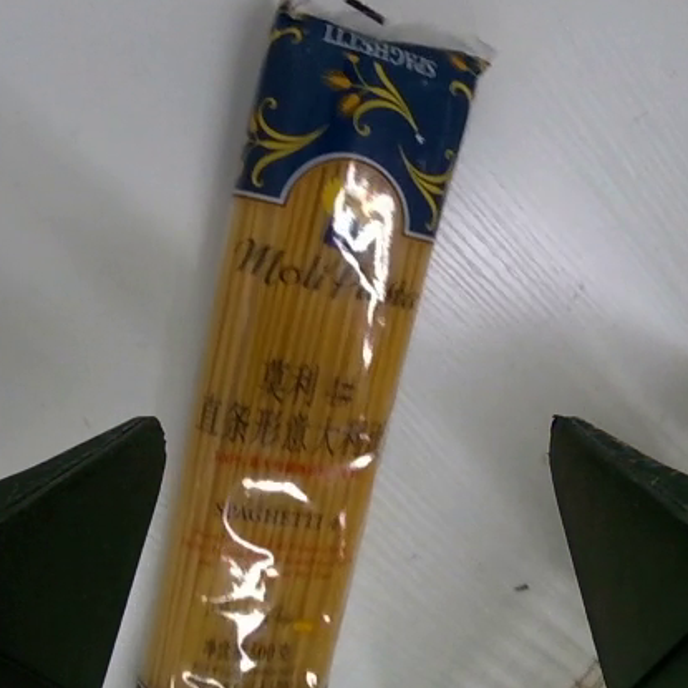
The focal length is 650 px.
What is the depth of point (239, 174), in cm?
21.5
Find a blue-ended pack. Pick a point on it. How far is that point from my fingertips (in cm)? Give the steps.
Where the fingertips would meet: at (352, 430), depth: about 14.9 cm
Blue-ended pack: at (314, 400), depth: about 22.9 cm
Forward = object depth - fingertip depth = 22.9 - 14.9 = 8.0 cm
Right of the fingertips: about -1.6 cm
Down from the fingertips: about -0.2 cm
Distance = sqrt(forward^2 + right^2 + down^2) = sqrt(8.0^2 + (-1.6)^2 + (-0.2)^2) = 8.2 cm
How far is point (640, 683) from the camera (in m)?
0.100
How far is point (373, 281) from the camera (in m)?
0.224
